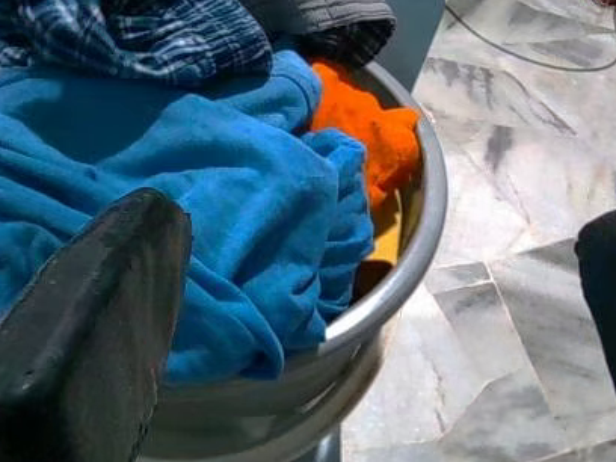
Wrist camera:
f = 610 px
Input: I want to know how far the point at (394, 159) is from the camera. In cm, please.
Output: Approximately 38.7 cm.
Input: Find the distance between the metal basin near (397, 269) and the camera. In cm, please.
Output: Maybe 34.2 cm.
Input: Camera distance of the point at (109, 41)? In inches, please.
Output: Depth: 11.1 in.
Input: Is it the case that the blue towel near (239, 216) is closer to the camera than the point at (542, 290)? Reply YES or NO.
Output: YES
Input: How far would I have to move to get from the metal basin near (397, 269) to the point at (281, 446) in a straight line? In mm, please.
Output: That's roughly 149 mm.
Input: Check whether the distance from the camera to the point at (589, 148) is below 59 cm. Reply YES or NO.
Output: NO
